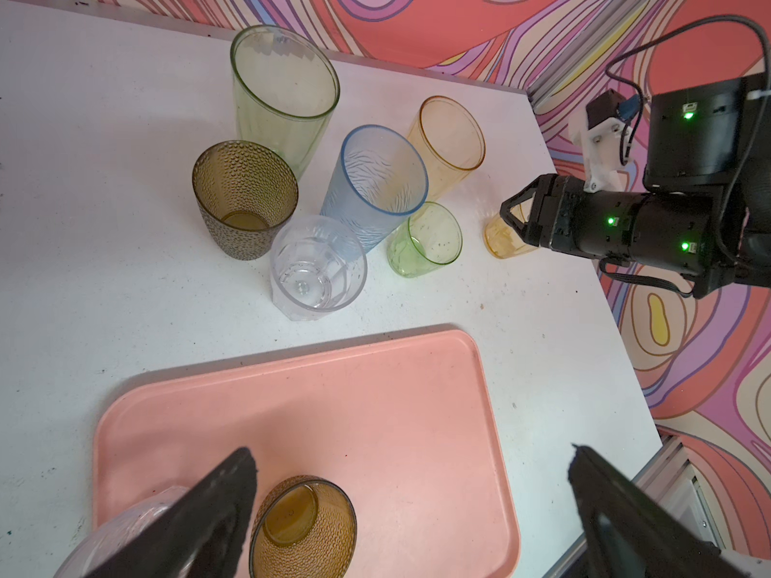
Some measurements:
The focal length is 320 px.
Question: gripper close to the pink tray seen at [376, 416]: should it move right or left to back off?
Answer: right

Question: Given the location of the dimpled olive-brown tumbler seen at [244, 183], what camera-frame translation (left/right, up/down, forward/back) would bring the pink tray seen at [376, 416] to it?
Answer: 12.0 cm left, 22.5 cm up, 4.7 cm back

